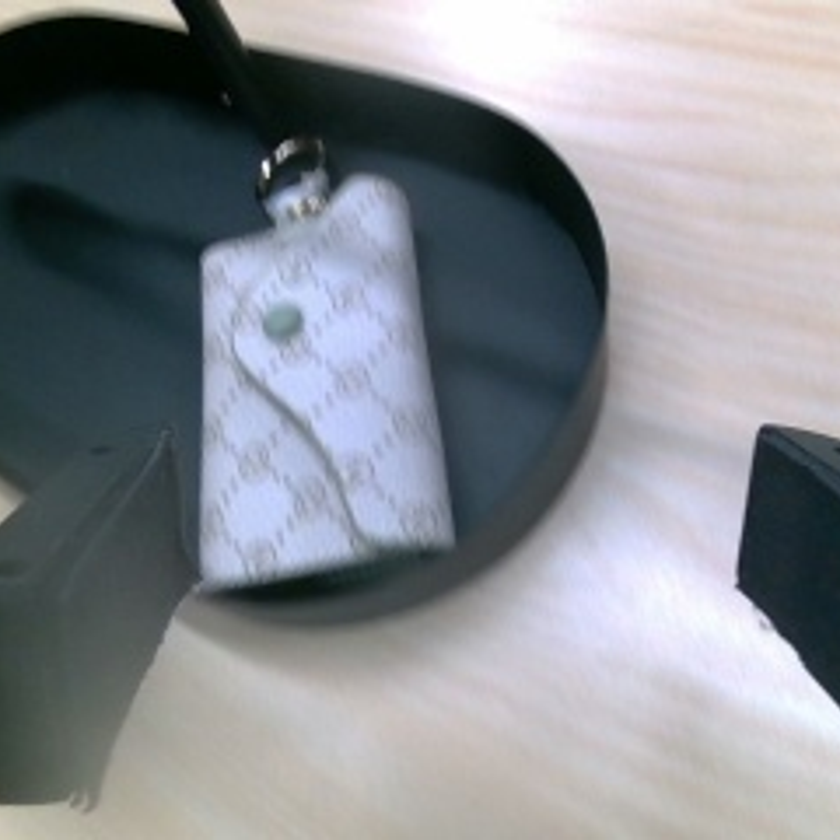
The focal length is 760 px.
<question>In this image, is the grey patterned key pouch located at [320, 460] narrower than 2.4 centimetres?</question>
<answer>No.</answer>
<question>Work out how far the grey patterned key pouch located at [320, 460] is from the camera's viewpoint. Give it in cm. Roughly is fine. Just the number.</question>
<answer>18</answer>
